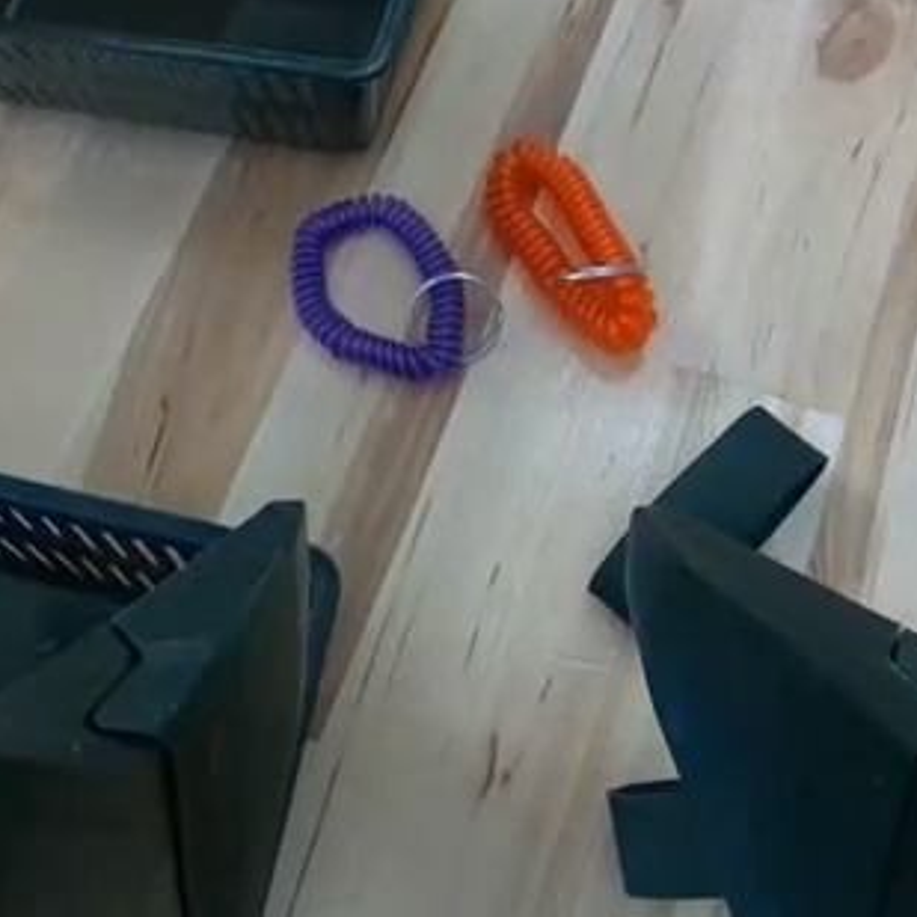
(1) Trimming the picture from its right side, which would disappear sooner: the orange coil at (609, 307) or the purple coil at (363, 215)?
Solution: the orange coil
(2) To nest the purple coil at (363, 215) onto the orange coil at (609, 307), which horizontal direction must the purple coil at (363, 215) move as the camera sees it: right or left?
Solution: right
